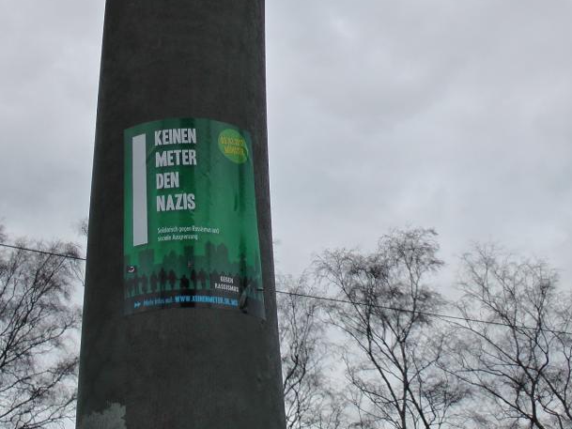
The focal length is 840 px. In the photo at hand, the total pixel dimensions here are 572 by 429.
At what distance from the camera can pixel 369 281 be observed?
2847 cm

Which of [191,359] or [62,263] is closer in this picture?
[191,359]

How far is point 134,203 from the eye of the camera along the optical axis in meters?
3.78

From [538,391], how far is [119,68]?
76.0ft

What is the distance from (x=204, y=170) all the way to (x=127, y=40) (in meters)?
0.82

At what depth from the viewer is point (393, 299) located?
27.8 m

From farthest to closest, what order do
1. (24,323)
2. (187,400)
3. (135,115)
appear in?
(24,323) > (135,115) > (187,400)

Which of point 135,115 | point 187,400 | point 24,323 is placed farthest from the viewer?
point 24,323

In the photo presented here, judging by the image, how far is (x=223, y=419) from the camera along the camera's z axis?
336cm

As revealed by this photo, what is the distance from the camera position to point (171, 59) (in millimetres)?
3939

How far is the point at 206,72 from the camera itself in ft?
13.0

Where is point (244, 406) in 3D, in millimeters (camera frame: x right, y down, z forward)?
(-170, 786, 3448)

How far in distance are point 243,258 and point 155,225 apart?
43 centimetres

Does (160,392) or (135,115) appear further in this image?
(135,115)

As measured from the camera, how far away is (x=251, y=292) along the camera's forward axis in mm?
3767

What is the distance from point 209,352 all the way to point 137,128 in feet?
3.76

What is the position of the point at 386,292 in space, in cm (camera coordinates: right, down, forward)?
(334, 259, 2810)

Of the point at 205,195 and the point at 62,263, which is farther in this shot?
the point at 62,263

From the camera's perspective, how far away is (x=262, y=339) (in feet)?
12.1

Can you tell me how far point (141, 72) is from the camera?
13.1 ft

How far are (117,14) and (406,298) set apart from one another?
24.3 metres

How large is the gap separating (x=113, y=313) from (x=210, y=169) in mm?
787

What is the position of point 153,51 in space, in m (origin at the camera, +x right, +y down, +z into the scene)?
(-0.63, -0.78, 3.99)
